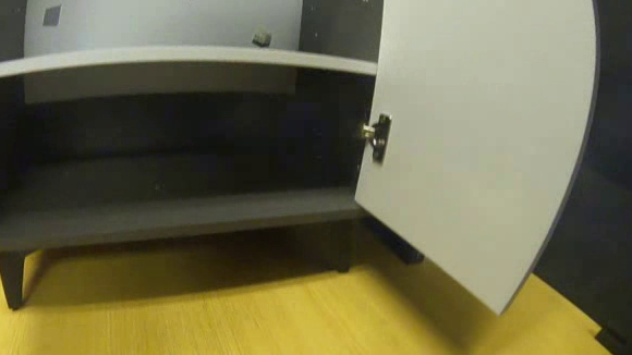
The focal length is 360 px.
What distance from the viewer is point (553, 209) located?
0.217m

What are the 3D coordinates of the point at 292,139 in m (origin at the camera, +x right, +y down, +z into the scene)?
(-0.041, -0.077, 0.623)

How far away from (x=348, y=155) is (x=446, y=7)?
255mm

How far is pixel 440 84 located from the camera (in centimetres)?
31.0

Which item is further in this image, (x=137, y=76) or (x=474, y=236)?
(x=137, y=76)

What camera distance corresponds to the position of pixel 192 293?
38.2 cm

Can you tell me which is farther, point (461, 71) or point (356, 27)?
point (356, 27)

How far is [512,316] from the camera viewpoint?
16.70 inches

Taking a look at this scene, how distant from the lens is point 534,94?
226 mm

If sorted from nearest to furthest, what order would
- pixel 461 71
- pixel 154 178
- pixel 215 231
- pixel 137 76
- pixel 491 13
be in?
1. pixel 491 13
2. pixel 461 71
3. pixel 215 231
4. pixel 154 178
5. pixel 137 76

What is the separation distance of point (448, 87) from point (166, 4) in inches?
18.34

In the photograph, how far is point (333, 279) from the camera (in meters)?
0.461

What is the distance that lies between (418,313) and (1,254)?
51.9cm

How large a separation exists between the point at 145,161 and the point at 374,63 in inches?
14.34

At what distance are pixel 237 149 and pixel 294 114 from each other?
0.124 metres

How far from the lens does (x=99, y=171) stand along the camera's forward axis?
0.428 m

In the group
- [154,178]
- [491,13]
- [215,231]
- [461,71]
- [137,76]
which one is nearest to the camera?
[491,13]

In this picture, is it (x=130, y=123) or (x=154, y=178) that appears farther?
(x=130, y=123)

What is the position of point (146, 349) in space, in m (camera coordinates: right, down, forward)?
(-0.167, 0.196, 0.281)

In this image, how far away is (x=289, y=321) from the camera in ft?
1.197

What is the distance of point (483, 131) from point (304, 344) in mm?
298

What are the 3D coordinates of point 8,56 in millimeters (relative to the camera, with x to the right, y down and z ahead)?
(-419, -224, 324)

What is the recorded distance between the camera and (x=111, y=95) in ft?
1.587
